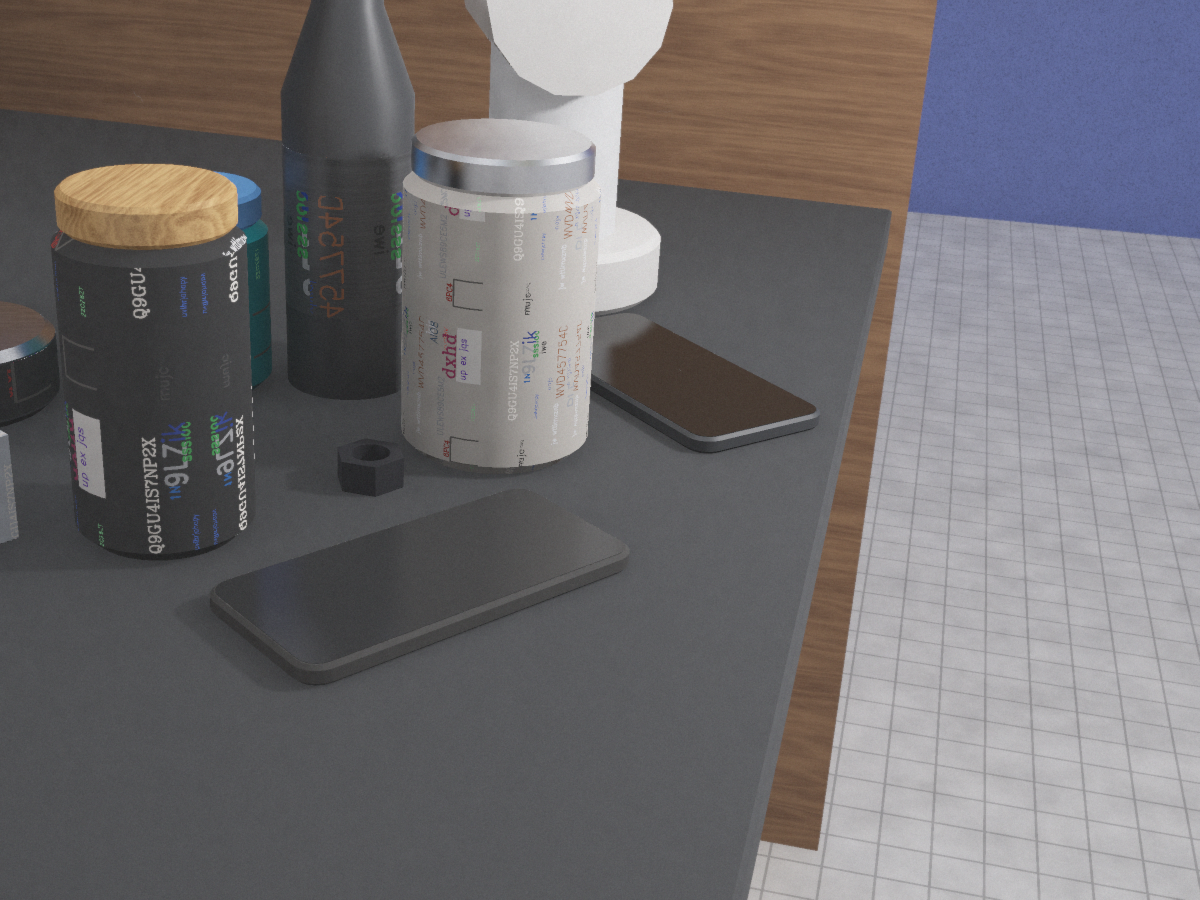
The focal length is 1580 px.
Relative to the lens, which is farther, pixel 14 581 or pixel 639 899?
pixel 14 581

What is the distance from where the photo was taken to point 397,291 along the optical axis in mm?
736

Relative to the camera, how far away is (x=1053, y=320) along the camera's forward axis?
9.189ft

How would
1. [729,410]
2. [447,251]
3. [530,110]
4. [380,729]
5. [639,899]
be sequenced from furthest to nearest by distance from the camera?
[530,110]
[729,410]
[447,251]
[380,729]
[639,899]

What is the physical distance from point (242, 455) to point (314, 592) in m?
0.068

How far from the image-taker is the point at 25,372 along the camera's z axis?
0.691 metres

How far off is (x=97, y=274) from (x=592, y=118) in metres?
0.370

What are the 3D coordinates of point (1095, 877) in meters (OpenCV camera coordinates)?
(0.438, 0.378, 1.399)

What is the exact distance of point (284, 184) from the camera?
2.363ft

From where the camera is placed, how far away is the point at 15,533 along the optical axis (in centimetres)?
60.1

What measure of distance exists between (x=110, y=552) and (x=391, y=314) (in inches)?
7.64

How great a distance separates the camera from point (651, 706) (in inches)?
20.58

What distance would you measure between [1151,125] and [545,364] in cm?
293.0

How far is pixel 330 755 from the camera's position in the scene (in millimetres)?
488

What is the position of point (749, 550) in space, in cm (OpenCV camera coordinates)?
(5.9, 4.0, 62.8)

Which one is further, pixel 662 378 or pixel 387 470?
pixel 662 378

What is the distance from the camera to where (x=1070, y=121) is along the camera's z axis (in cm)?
329.2
